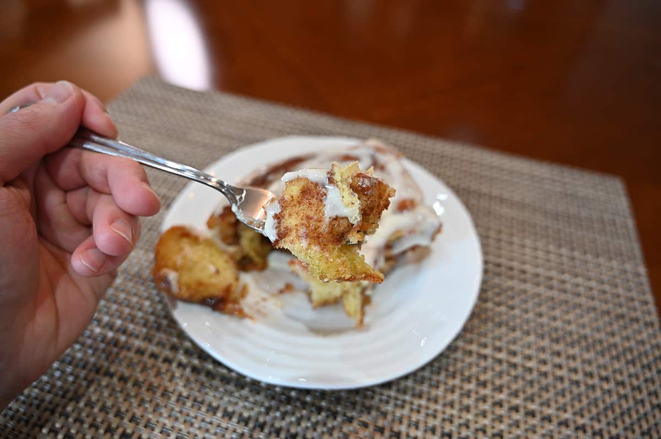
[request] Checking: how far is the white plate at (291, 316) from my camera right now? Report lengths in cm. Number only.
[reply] 29.8
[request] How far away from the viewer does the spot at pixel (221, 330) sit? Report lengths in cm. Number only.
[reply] 27.1
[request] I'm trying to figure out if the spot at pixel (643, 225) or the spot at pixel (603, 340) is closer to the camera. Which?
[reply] spot at pixel (603, 340)
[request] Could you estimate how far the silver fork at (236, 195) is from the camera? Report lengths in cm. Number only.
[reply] 27.7
